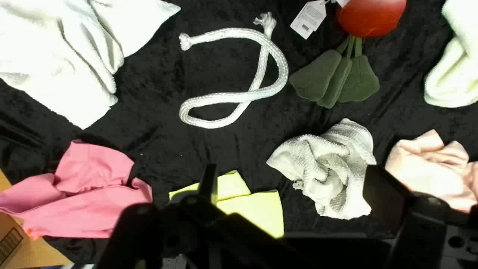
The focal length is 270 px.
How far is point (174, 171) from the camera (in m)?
0.54
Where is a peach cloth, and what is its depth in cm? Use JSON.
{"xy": [425, 172], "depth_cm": 47.4}
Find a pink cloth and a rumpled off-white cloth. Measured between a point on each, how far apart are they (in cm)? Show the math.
Pink cloth: at (89, 201), depth ≈ 52.7 cm
Rumpled off-white cloth: at (329, 168), depth ≈ 46.1 cm
Offset across the image ≈ 44.5 cm
Depth offset = 52.7 − 46.1 = 6.6 cm
Total distance = √(offset across the image² + depth offset²) = √(44.5² + 6.6²) = 45.0 cm
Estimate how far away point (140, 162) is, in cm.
52.6
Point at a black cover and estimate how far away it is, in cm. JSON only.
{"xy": [160, 149], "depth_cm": 51.2}
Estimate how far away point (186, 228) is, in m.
0.11
